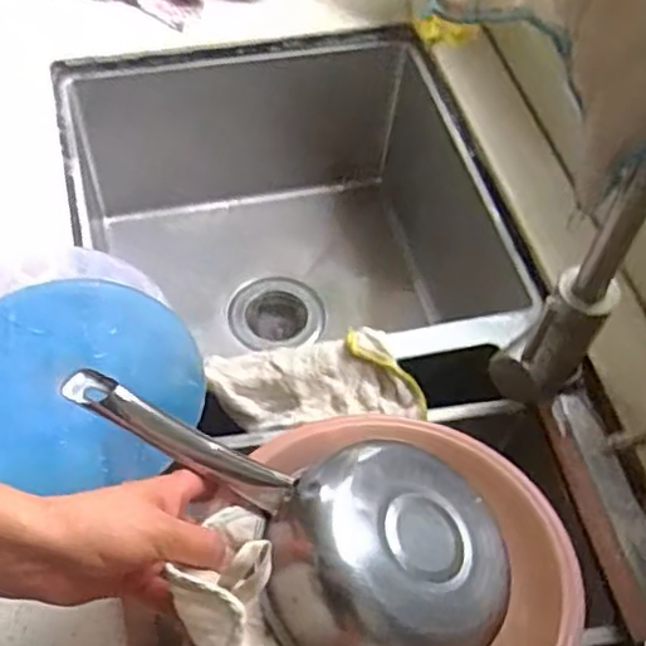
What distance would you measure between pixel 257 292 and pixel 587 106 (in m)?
0.50

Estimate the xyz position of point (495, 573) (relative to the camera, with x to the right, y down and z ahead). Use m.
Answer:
(0.099, 0.146, 0.431)

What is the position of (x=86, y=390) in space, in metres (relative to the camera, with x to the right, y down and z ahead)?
(-0.148, 0.044, 0.475)

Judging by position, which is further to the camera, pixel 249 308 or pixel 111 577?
pixel 249 308

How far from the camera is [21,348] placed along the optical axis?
1.894ft

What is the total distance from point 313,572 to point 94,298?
297mm

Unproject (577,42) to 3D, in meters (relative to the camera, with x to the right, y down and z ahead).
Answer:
(0.135, -0.145, 0.450)

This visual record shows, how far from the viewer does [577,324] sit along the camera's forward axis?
575 mm

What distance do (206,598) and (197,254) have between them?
59.5cm

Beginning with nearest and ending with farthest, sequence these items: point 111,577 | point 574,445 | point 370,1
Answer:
point 111,577
point 574,445
point 370,1

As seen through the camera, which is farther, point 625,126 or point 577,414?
point 577,414

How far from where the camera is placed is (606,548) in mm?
553

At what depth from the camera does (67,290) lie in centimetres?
60.5

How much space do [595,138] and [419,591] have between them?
0.28m

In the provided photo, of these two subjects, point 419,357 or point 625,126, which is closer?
point 625,126

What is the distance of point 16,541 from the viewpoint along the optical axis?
370mm

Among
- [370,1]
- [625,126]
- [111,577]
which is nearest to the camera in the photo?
[111,577]

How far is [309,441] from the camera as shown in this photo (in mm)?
500

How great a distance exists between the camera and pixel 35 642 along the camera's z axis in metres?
0.46

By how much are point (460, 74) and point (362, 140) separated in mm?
119

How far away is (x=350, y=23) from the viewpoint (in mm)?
853

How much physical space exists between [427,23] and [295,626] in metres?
0.63

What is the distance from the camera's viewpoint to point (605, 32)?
0.43 meters
